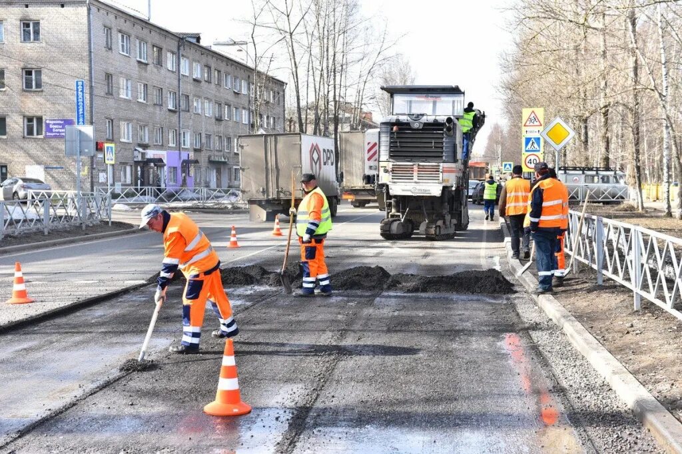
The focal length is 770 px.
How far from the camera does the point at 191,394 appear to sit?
5.75 meters

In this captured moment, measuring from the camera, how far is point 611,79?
90.6 ft

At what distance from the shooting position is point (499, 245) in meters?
19.0

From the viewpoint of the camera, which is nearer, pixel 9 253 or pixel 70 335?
pixel 70 335

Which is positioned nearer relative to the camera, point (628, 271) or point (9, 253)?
point (628, 271)

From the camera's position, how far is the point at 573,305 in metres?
9.45

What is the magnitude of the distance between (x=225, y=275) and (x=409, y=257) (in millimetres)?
5121

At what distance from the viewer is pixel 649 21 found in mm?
21203

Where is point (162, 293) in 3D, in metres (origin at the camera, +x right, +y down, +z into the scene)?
(-1.62, 0.61, 6.94)

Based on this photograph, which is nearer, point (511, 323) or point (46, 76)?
point (511, 323)

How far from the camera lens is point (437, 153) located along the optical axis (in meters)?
18.8

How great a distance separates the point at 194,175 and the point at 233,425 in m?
51.6

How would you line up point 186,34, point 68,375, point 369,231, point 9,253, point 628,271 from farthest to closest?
point 186,34, point 369,231, point 9,253, point 628,271, point 68,375

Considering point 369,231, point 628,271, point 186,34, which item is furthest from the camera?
point 186,34

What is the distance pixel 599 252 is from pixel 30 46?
38.1 metres

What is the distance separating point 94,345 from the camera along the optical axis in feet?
24.6

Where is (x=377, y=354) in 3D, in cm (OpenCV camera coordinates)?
(34, 118, 710)

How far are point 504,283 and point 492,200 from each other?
1718cm

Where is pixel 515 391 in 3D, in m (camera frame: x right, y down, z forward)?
(1.33, 1.26, 5.87)

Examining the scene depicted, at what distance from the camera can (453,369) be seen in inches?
257

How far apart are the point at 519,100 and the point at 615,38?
23954 mm

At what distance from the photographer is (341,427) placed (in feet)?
16.4

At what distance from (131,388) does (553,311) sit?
5111 millimetres
